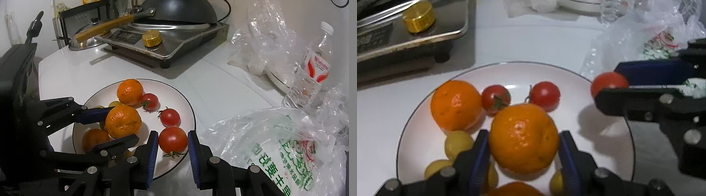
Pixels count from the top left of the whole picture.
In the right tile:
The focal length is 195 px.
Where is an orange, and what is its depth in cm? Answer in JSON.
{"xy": [523, 138], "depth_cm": 9.9}
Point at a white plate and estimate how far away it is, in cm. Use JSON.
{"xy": [606, 136], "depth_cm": 14.2}
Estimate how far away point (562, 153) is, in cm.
10.3
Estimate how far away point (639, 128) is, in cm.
15.8
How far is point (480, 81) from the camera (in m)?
0.190
